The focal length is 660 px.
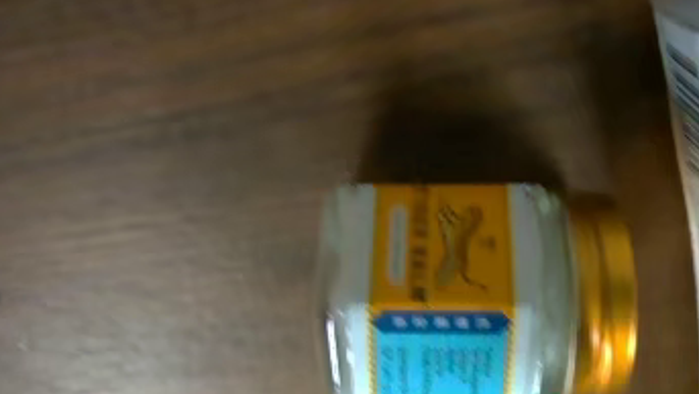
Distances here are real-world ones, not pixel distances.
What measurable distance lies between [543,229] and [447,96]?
3.3 centimetres

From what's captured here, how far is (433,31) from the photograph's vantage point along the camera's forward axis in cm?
12.1

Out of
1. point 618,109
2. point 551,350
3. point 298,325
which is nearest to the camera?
point 551,350

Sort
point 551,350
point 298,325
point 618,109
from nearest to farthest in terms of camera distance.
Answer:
point 551,350 < point 618,109 < point 298,325

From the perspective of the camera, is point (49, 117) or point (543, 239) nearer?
point (543, 239)

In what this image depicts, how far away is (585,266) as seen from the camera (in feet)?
0.341

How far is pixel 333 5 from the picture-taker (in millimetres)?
121

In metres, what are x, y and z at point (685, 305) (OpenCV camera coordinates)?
(0.075, 0.024, 0.139)

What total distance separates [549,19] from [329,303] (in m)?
0.064

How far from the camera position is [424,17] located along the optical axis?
12.0cm

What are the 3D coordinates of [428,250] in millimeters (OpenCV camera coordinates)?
(13, 8, 105)

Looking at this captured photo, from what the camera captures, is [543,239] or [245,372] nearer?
[543,239]

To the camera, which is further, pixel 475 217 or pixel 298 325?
pixel 298 325

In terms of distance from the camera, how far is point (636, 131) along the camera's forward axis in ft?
0.408

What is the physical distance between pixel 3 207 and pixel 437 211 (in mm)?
91

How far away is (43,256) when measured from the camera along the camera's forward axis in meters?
0.149

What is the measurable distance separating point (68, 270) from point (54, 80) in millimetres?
41

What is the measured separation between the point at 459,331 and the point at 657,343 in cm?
7.0

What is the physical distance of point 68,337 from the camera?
15.7 centimetres

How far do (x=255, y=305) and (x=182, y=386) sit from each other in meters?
0.030

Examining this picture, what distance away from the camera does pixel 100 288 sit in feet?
0.496

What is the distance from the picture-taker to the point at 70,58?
0.130 metres

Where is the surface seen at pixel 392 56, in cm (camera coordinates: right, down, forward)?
(0.8, -2.6, 12.3)
